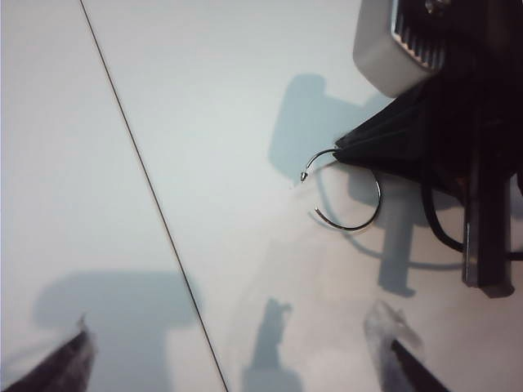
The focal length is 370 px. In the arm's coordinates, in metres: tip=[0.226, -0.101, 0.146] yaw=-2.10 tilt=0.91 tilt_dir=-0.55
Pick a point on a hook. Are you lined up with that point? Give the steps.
Hook: pixel (304, 175)
Going straight down, the gripper lands at: (243, 351)
Error right in the image ≈ 0.035 m
Error up in the image ≈ 0.109 m
Image right, in the arm's axes = (cos(yaw), sin(yaw)) = (cos(-2.10), sin(-2.10)) = (-0.505, -0.863)
Image up, in the arm's axes = (-sin(yaw), cos(yaw)) = (0.863, -0.505)
Move = error right · image right + error up · image up = 0.035 · (-0.505, -0.863) + 0.109 · (0.863, -0.505) = (0.076, -0.085) m
Goal = tip + move = (0.226, -0.101) + (0.076, -0.085) = (0.302, -0.186) m
Distance to move = √(0.076² + (-0.085)²) = 0.114 m
Lined up (within 0.02 m)? 0.114 ≥ 0.02, so no
